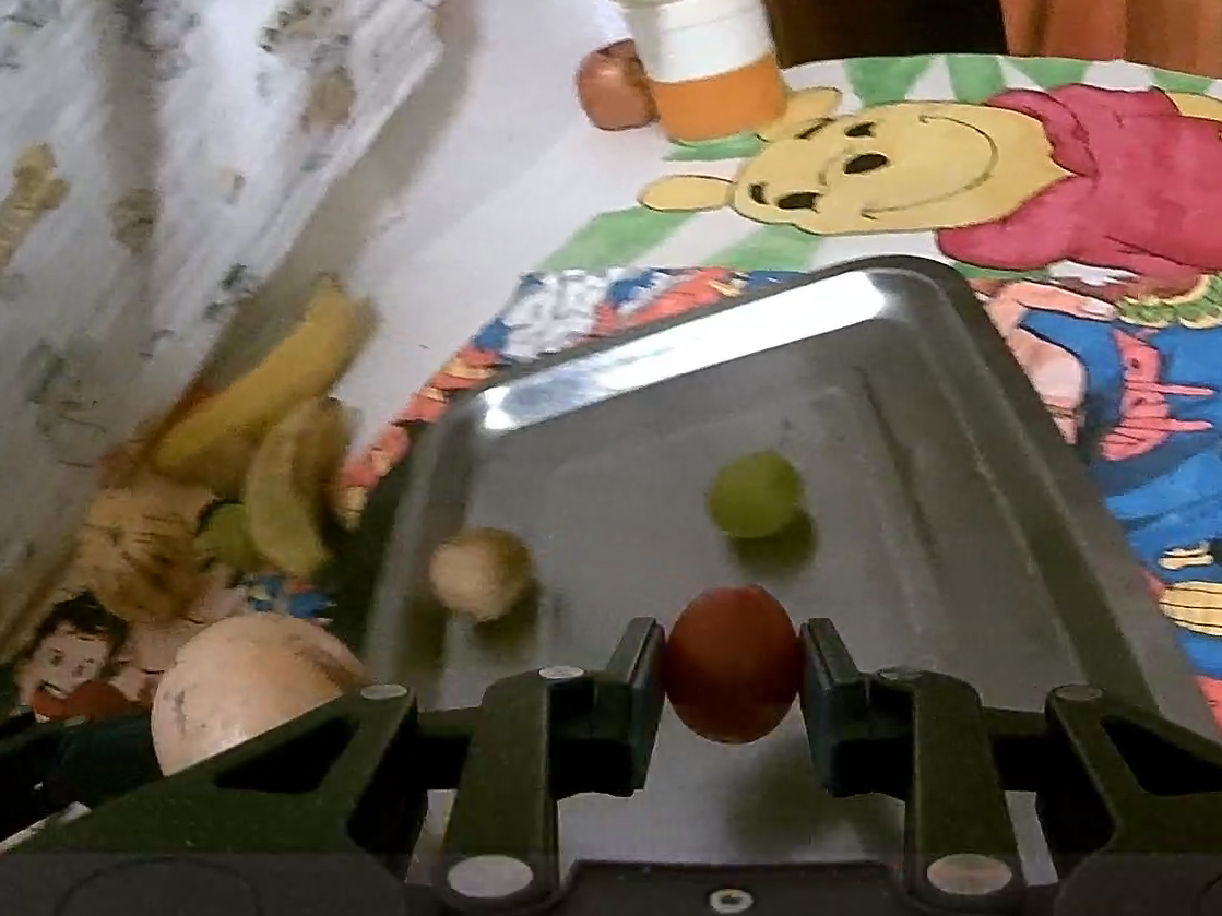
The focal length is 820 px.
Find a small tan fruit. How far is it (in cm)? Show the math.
Pixel: (479, 572)
Endpoints: (483, 528), (483, 625)
Size in pixels = 625 - 528 = 97 px
Real size ≈ 2.8 cm
Distance from the camera = focal length · real size / size in pixels = 820 · 2.8 / 97 = 23.7 cm
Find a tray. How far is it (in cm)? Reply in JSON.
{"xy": [963, 458], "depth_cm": 22.9}
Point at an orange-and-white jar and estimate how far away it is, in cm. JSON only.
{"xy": [712, 54], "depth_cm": 42.1}
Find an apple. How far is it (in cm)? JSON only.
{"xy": [616, 86], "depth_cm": 49.4}
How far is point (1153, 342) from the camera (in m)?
0.23
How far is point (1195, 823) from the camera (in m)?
0.06
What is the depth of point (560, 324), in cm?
35.2
